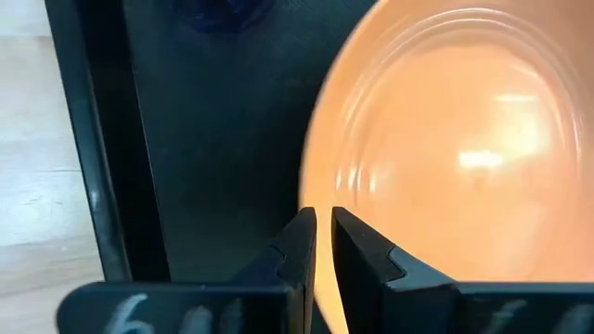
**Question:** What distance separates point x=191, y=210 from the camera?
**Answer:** 157 millimetres.

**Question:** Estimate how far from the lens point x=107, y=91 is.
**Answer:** 129 millimetres.

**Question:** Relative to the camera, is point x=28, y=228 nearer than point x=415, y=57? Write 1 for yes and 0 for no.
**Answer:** 1

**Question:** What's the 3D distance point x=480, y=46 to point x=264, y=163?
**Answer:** 144 millimetres.

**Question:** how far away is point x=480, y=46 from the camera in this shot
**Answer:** 176 millimetres.

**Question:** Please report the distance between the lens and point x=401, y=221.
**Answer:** 177 millimetres.

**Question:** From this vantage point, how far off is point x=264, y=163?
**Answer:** 164 millimetres.

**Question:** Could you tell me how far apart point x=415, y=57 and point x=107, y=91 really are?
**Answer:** 155 millimetres.

